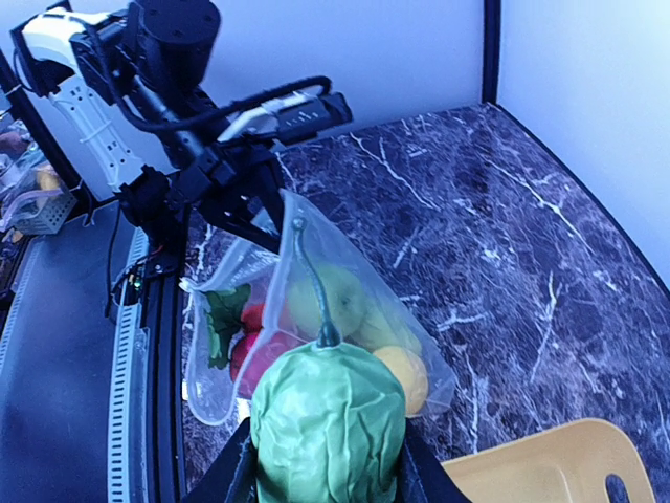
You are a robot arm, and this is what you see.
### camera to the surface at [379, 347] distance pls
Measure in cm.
34.3 cm.

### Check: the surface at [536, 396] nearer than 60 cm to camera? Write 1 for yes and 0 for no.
1

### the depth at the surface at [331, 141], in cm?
72.4 cm.

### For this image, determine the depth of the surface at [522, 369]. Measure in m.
0.364 m.

